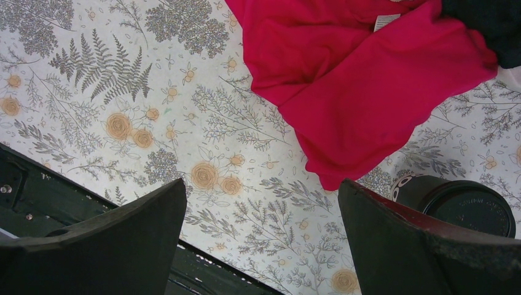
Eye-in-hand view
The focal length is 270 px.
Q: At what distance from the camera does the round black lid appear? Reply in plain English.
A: I'd estimate 24.6 centimetres.
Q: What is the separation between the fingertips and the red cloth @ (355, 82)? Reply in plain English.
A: The fingertips are 23.1 centimetres from the red cloth.
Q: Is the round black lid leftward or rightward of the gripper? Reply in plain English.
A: Right, I think.
